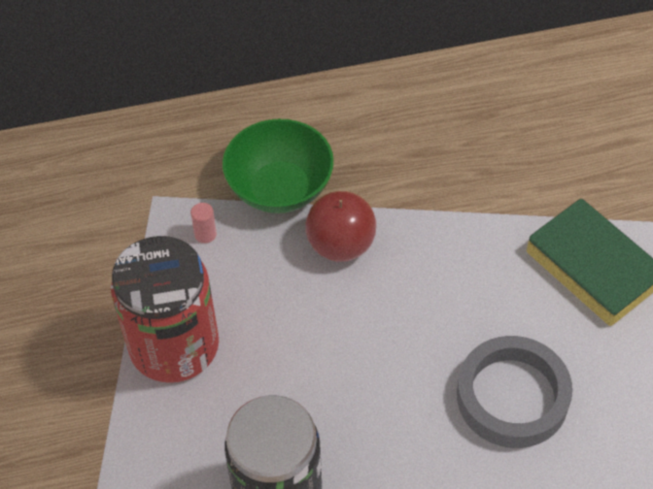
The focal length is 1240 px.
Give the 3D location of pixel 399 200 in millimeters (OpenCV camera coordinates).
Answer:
(74, -45, 1255)

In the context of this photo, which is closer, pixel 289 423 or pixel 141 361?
pixel 289 423

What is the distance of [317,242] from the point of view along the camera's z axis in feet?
3.868

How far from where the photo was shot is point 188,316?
1056 millimetres

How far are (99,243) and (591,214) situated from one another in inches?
19.11

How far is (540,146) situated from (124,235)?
17.27 inches

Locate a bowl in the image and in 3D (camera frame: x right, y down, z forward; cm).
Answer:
(278,165), at (-5.0, -8.2, 127.7)

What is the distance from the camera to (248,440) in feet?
3.218

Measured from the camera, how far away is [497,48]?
137.0 centimetres

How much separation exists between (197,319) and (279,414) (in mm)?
130

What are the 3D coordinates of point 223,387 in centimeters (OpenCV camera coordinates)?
(-9.4, 13.2, 113.8)

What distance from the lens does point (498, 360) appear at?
1.146 metres

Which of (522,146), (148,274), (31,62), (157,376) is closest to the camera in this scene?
(148,274)

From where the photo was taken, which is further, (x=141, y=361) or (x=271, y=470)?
(x=141, y=361)

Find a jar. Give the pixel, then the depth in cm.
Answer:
[273, 445], 97.8 cm

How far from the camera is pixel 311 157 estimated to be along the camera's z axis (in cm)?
126.7

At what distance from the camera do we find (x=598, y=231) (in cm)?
119.8

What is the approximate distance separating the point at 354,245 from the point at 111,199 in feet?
0.870

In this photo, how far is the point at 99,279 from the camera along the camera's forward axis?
120.7 cm
